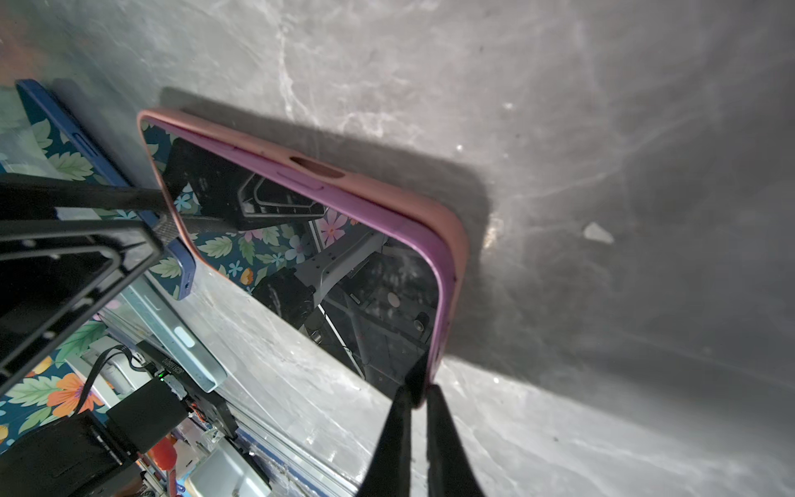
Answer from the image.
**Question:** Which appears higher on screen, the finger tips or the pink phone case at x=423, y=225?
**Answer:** The pink phone case at x=423, y=225

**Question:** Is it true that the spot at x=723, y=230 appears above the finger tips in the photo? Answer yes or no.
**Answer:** Yes

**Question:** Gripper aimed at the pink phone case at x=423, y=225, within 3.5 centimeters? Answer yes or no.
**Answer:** No

